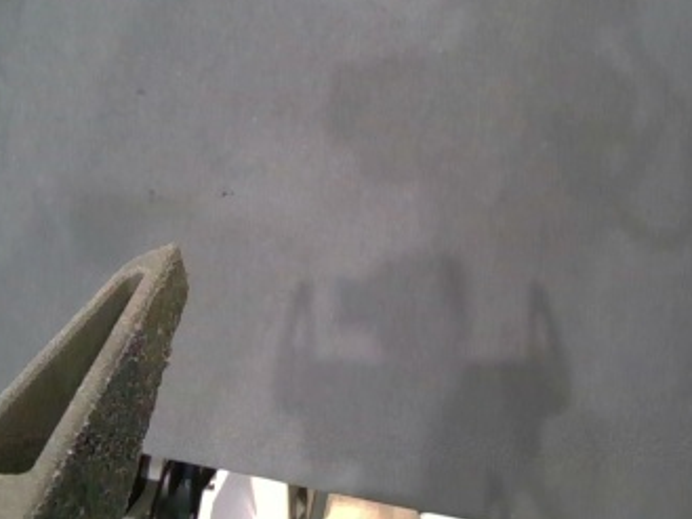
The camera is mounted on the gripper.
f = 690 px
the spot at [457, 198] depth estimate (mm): 307
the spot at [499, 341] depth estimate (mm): 306
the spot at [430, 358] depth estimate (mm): 309
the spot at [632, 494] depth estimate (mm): 303
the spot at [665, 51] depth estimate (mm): 299
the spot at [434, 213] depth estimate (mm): 307
